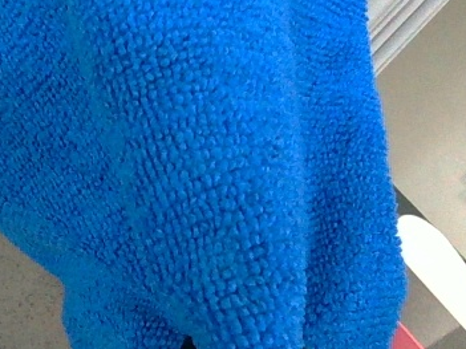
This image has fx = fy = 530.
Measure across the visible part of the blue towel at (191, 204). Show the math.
Physical size ≈ 9.2 cm
Endpoints: (4, 233), (388, 175)
Size in the image = √((388 - 4)² + (233 - 175)²) = 388 px
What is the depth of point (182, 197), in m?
0.081
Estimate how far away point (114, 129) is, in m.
0.090
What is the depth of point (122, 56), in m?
0.089
